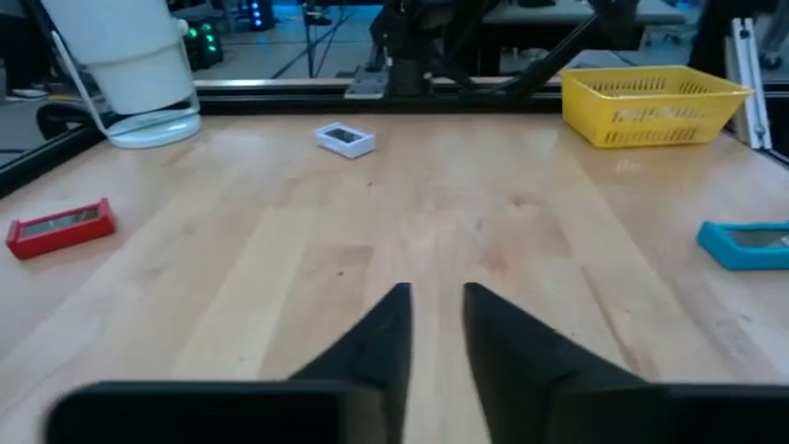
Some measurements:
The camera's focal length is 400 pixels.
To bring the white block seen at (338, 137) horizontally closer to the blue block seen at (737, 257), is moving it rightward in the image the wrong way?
no
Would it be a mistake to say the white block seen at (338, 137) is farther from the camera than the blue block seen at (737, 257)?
no
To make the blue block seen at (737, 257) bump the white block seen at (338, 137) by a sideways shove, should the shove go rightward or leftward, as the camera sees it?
leftward
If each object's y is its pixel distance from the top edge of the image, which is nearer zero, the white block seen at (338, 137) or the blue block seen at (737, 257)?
the white block
